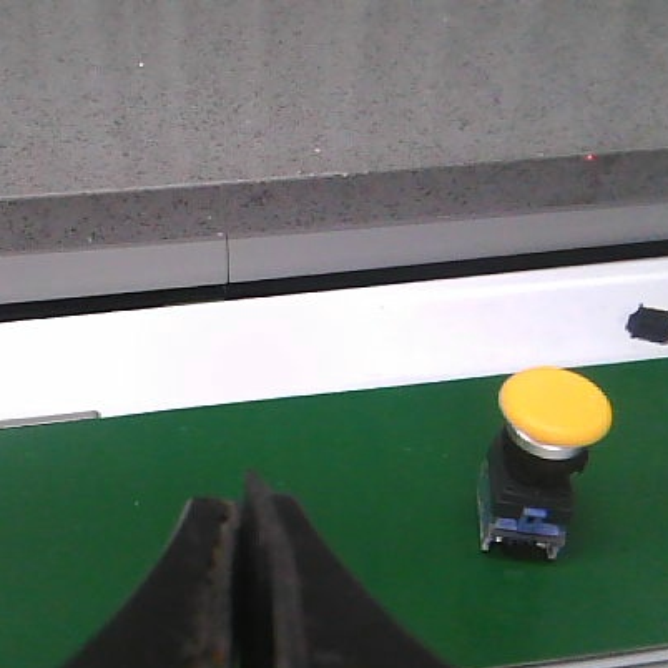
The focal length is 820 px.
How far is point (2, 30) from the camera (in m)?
0.687
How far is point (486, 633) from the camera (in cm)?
31.3
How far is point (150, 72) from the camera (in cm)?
62.8
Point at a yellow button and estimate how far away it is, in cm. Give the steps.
Pixel: (557, 406)
Edges: (501, 407), (610, 407)
Apparent size = 610 − 501 = 109 px
Physical size ≈ 4.0 cm
Depth = focal length × physical size ÷ apparent size = 820 × 4.0 ÷ 109 = 30.1 cm
